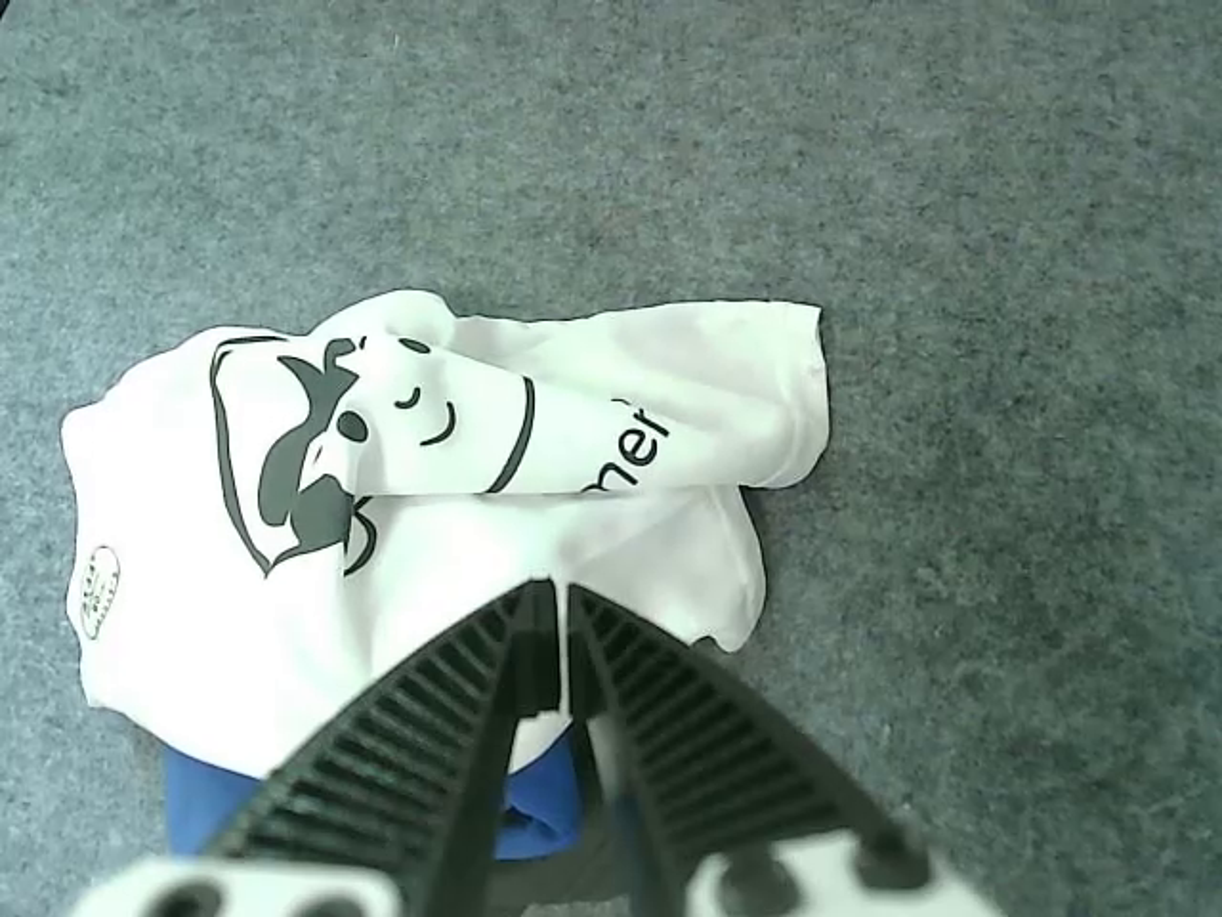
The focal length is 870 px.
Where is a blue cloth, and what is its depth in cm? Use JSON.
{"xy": [201, 788], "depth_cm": 28.3}
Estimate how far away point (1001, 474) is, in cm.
30.2
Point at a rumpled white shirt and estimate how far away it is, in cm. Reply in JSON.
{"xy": [442, 480], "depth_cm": 25.4}
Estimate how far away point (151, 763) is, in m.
0.315
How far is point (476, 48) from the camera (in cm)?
36.2
